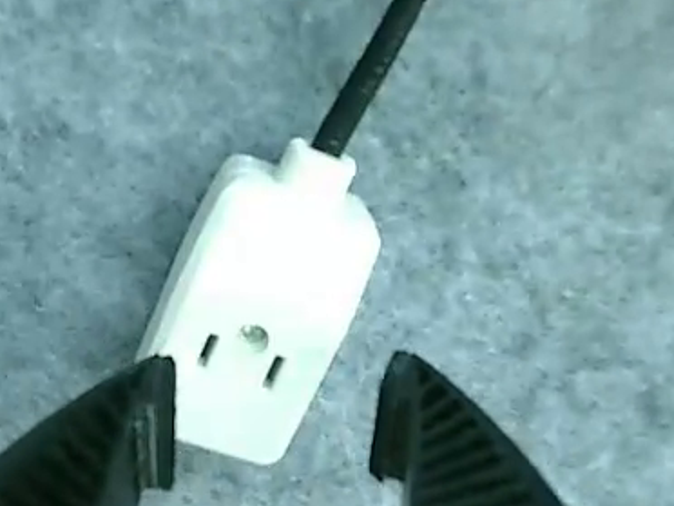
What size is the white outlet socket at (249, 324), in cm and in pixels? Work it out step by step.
Actual span ~ 5.6 cm
Opposite edges: (199, 447), (320, 150)
Apparent span = sqrt((320 - 199)**2 + (447 - 150)**2) = 321 px
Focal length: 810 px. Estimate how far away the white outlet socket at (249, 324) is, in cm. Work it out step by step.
Distance = focal length * actual span / apparent span = 810 * 5.6 / 321 = 14.1 cm
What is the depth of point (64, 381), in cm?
15.9
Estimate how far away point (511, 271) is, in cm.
15.2
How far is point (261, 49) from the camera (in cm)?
13.7
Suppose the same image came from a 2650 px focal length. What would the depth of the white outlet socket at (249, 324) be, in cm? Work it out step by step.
Distance = focal length * actual span / apparent span = 2650 * 5.6 / 321 = 46.2 cm
